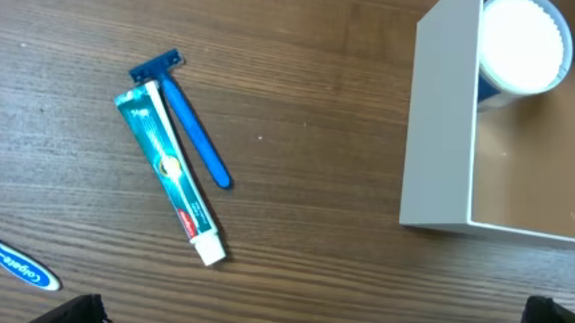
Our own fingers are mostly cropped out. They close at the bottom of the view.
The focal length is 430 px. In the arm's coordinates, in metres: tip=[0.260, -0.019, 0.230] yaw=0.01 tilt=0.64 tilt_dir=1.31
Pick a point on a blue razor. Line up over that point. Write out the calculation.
Blue razor: at (152, 71)
Spot straight below the gripper: (249, 257)
Offset right in the picture ≈ -0.079 m
Offset up in the picture ≈ 0.141 m
Picture right, in the arm's axes = (cos(yaw), sin(yaw)) = (cos(0.01), sin(0.01)) = (1.000, 0.010)
Picture up, in the arm's axes = (-sin(yaw), cos(yaw)) = (-0.010, 1.000)
Move = offset right * picture right + offset up * picture up = -0.079 * (1.000, 0.010) + 0.141 * (-0.010, 1.000) = (-0.080, 0.140) m
Target = tip + move = (0.260, -0.019) + (-0.080, 0.140) = (0.180, 0.121) m
Length of the move = sqrt((-0.080)^2 + 0.140^2) = 0.161 m
Lined up already (within 0.02 m)? 0.161 >= 0.02, so no
